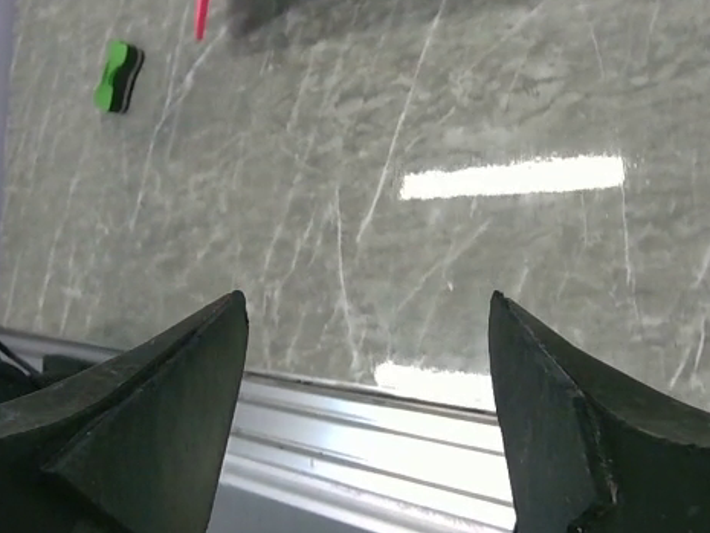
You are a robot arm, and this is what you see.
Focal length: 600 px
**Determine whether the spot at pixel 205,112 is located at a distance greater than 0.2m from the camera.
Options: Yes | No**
Yes

